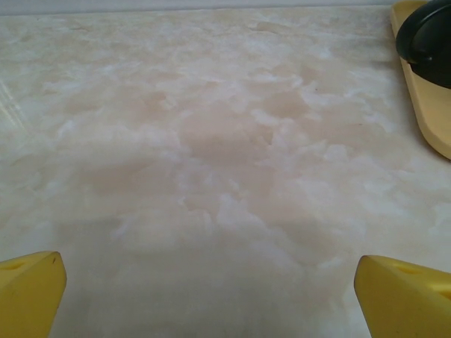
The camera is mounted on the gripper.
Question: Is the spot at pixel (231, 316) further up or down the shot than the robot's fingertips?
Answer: down

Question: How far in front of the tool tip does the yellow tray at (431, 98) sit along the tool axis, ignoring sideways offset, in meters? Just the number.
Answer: 0.175

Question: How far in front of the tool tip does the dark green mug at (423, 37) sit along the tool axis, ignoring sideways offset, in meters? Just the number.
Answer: 0.198

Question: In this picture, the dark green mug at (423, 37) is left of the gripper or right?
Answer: right

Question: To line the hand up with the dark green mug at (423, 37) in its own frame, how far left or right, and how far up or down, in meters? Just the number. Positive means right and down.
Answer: (0.180, -0.058)

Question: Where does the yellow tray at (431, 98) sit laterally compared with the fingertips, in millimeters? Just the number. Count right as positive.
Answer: 187

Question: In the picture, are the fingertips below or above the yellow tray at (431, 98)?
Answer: below

